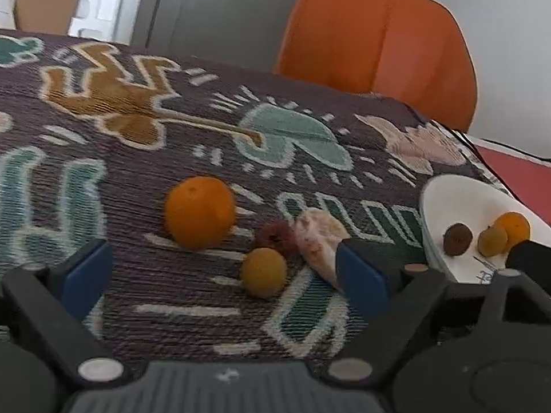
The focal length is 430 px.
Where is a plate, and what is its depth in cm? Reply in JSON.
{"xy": [452, 199], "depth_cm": 32.8}
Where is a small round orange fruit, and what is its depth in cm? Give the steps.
Position in the image: (201, 205)
Opposite edges: (197, 177), (202, 248)
Apparent span = sqrt((202 - 197)^2 + (248 - 177)^2) = 71 px
Real span ≈ 4.0 cm
Depth = focal length * real span / apparent span = 430 * 4.0 / 71 = 24.2 cm
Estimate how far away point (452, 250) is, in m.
0.293
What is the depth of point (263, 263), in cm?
21.9
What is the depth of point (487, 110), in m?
1.033
